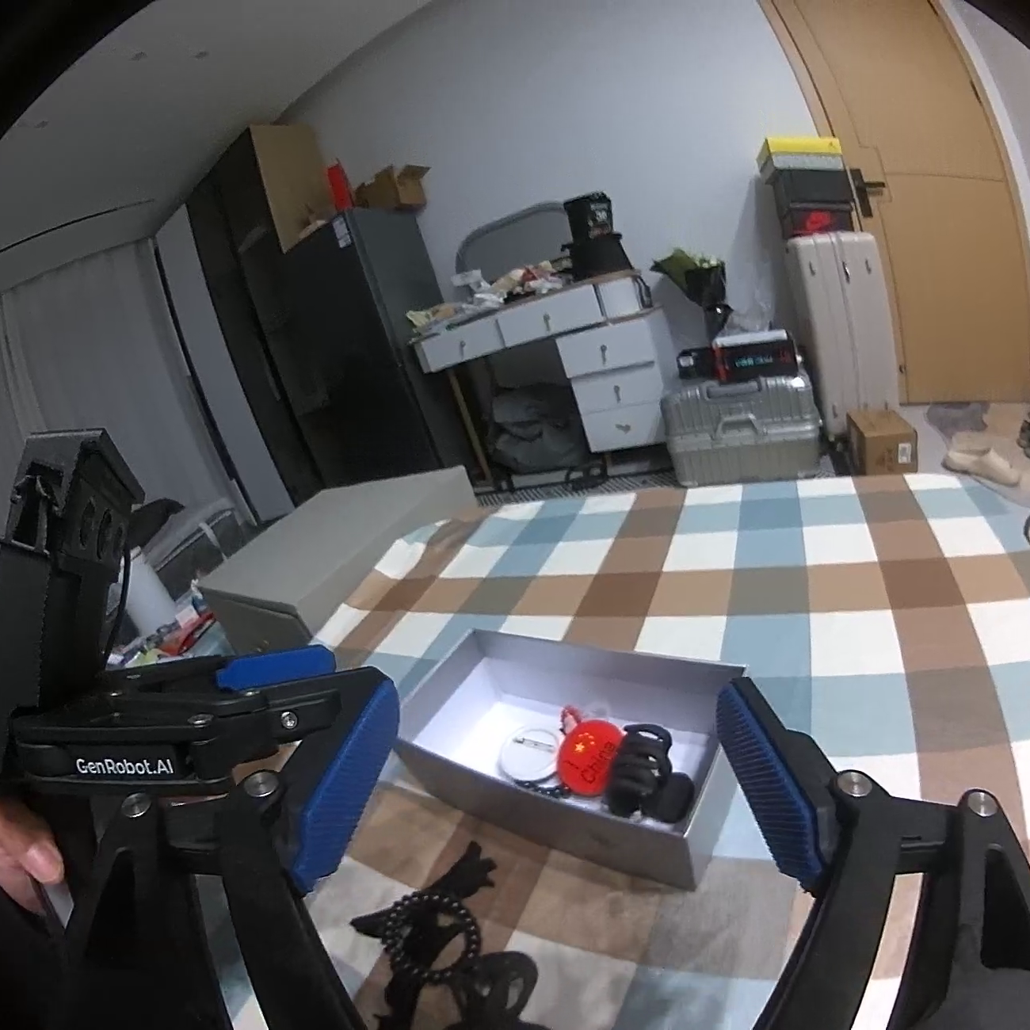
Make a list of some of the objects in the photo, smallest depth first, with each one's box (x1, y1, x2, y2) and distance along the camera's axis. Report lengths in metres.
- black beaded bracelet: [381, 891, 482, 985]; 0.184 m
- red round badge: [557, 719, 624, 796]; 0.249 m
- white round badge: [499, 727, 563, 783]; 0.282 m
- gray open box: [397, 630, 744, 890]; 0.303 m
- brown cardboard box: [848, 409, 917, 475]; 1.129 m
- white suitcase: [786, 232, 898, 437]; 1.145 m
- silver suitcase: [662, 374, 822, 487]; 1.306 m
- white drawer cabinet: [497, 286, 604, 347]; 1.545 m
- white drawer cabinet: [557, 311, 665, 380]; 1.564 m
- white drawer cabinet: [570, 363, 666, 415]; 1.629 m
- brown cardboard box: [355, 165, 429, 210]; 1.715 m
- white drawer cabinet: [417, 318, 504, 372]; 1.718 m
- white drawer cabinet: [582, 401, 665, 453]; 1.726 m

